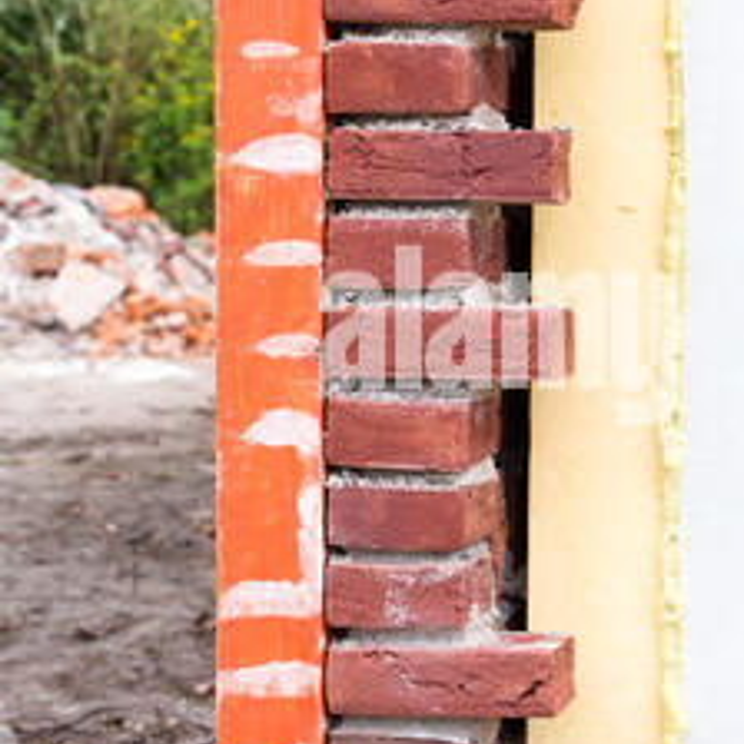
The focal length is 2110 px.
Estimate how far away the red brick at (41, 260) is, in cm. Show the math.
Endpoints: (15, 260), (67, 260)
Real size ≈ 29.1 cm
Apparent size = 67 - 15 = 52 px
Depth = focal length * real size / apparent size = 2110 * 29.1 / 52 = 1180.8 cm
